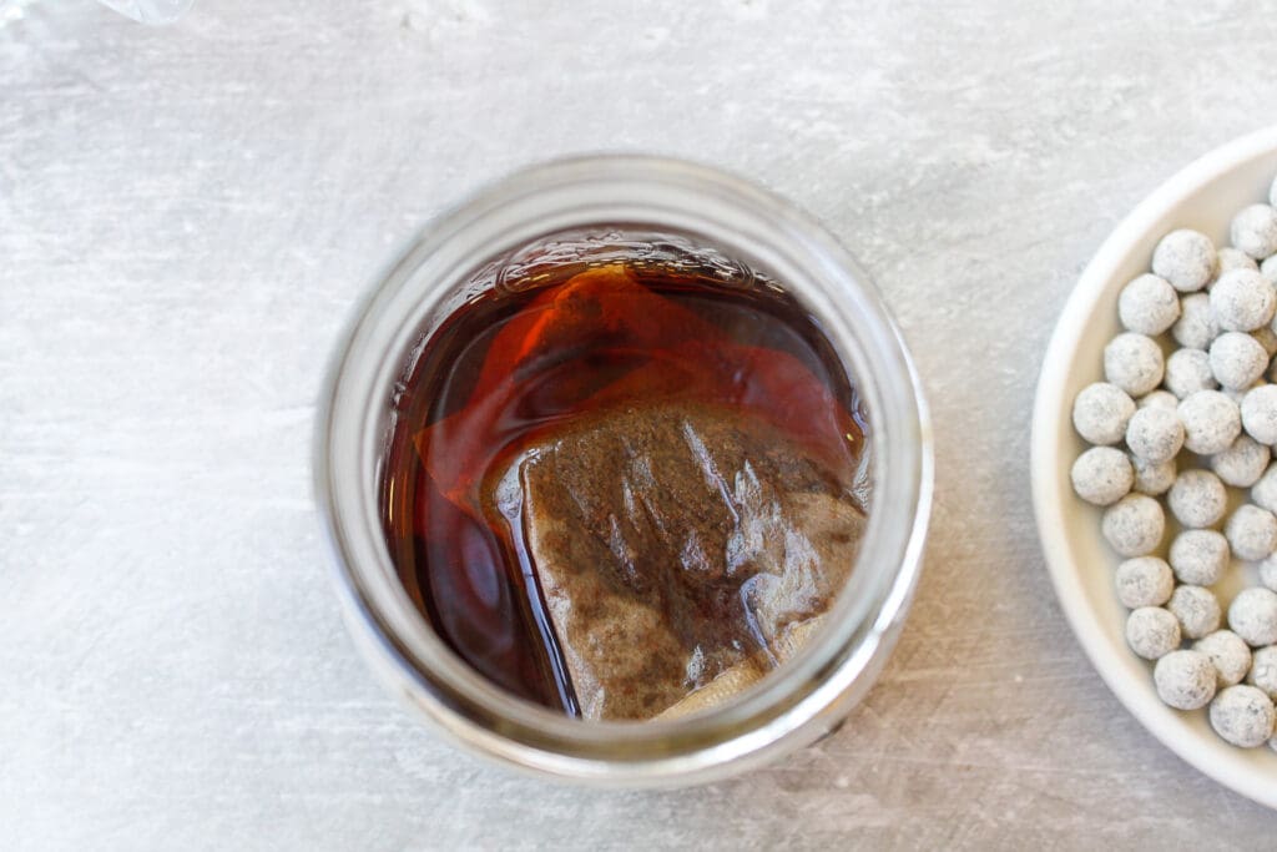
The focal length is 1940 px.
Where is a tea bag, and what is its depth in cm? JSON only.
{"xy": [677, 549], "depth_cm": 29.4}
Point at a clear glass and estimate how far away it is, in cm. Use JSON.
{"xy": [647, 228], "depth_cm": 29.1}
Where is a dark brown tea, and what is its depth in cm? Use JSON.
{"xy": [624, 485], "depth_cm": 29.6}
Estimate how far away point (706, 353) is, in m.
0.298
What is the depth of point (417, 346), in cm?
29.3
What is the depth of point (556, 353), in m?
0.300
